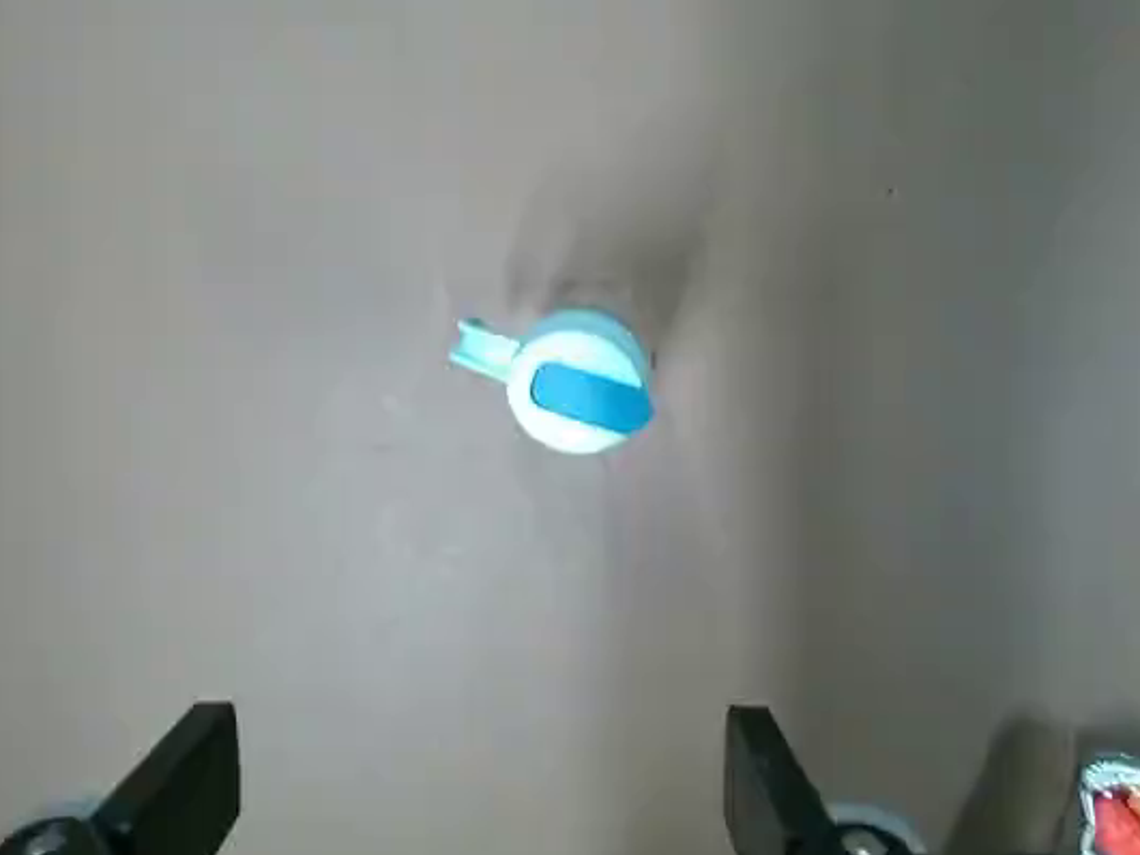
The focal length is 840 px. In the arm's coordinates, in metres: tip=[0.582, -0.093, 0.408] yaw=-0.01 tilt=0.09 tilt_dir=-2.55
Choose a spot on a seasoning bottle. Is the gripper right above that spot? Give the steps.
Seasoning bottle: at (576, 379)
Going straight down, the gripper lands at: (574, 417)
Error right in the image ≈ 0.009 m
Error up in the image ≈ 0.045 m
Image right, in the arm's axes = (cos(yaw), sin(yaw)) = (cos(-0.01), sin(-0.01)) = (1.000, -0.010)
Image up, in the arm's axes = (-sin(yaw), cos(yaw)) = (0.010, 1.000)
Move = error right × image right + error up × image up = 0.009 × (1.000, -0.010) + 0.045 × (0.010, 1.000) = (0.009, 0.045) m
New position = tip + move = (0.582, -0.093) + (0.009, 0.045) = (0.591, -0.048) m
Length of the move = √(0.009² + 0.045²) = 0.046 m
Lined up (within 0.02 m)? 0.046 ≥ 0.02, so no
